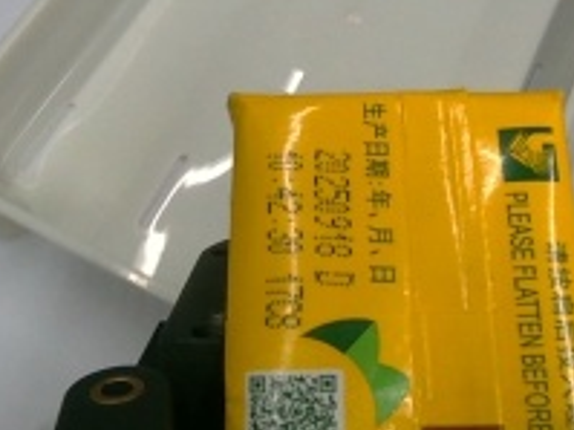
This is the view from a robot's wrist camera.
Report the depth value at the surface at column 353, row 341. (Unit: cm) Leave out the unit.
7.1
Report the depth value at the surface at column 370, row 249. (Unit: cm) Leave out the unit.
7.4
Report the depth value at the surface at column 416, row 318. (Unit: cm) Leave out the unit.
7.2
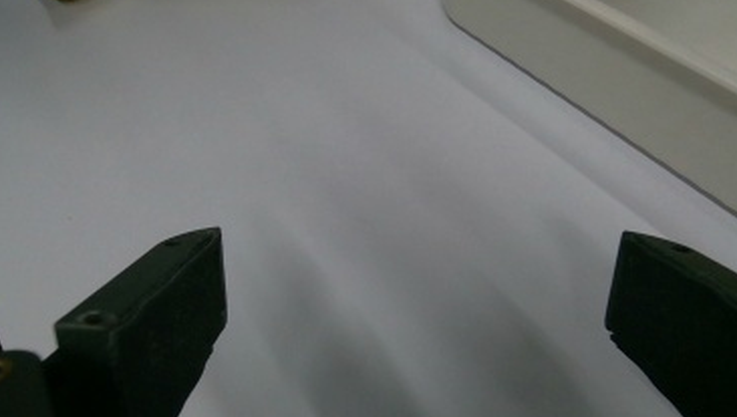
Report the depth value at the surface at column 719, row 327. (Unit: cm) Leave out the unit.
6.0
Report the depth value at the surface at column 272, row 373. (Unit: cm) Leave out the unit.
12.0
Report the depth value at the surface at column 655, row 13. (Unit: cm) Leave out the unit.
17.2
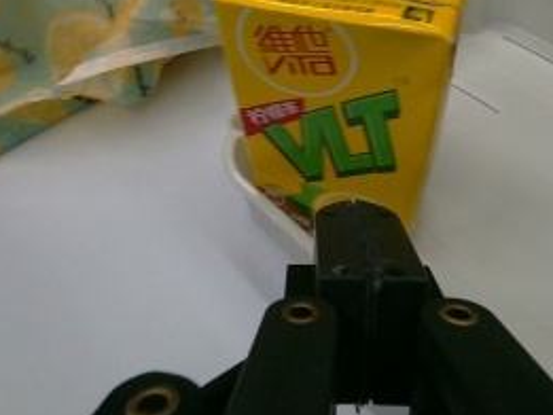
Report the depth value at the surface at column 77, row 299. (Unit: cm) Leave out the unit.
20.0
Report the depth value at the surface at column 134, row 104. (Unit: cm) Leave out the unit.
25.9
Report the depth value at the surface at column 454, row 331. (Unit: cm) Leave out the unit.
6.5
